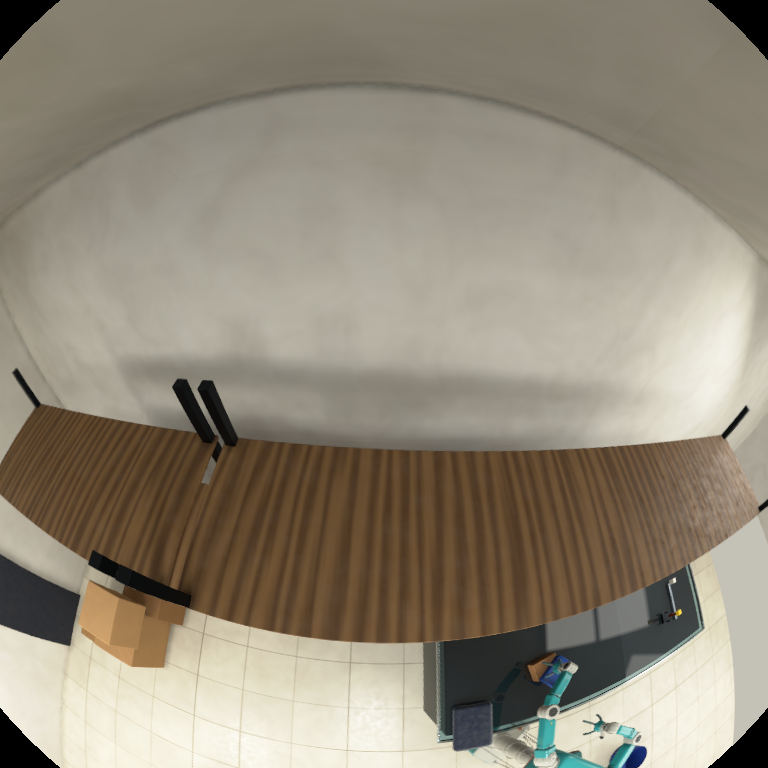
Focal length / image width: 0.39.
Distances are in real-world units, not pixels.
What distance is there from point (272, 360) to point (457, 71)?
143.1cm

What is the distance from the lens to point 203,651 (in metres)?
1.586

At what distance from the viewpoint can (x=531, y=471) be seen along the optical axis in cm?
84.7

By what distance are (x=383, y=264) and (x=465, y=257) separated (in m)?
0.327

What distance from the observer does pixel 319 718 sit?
4.324 ft

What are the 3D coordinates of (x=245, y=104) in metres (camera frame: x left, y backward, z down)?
(0.489, -0.661, -0.986)

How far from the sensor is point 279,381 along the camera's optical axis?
1569 mm

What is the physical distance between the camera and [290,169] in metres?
0.860

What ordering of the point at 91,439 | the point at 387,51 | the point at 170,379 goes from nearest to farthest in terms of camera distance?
the point at 387,51 → the point at 91,439 → the point at 170,379

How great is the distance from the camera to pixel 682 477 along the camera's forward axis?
784mm

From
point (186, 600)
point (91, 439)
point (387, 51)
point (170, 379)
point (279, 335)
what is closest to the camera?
point (387, 51)

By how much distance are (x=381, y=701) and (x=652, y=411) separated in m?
3.204

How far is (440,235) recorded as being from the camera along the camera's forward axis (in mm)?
1040

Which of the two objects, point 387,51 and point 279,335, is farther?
point 279,335

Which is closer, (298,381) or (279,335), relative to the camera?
(279,335)

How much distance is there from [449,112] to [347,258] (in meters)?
0.686

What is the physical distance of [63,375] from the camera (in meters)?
1.560

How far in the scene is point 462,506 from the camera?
0.763 m

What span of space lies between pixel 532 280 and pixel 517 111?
0.708 metres

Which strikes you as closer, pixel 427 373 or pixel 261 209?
pixel 261 209

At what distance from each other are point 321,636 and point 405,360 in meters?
1.200

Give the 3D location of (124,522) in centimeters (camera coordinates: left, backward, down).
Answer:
(77.4, -60.0, 41.3)

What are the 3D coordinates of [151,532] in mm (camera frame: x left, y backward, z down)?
(656, -604, 419)
